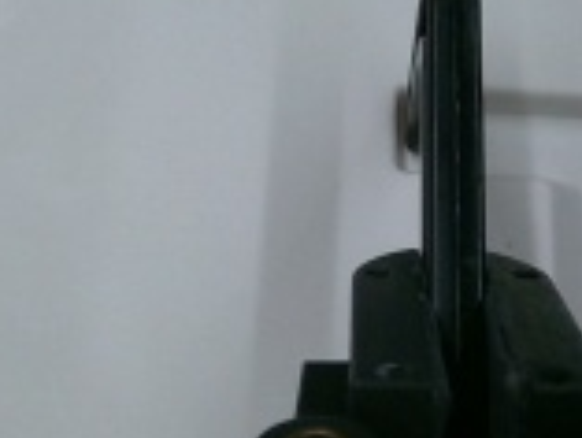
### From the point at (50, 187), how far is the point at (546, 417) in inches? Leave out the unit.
3.4

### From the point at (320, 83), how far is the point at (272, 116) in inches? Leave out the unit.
0.4

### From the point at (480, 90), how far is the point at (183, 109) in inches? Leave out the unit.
2.1

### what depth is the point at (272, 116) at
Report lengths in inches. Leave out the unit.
5.3

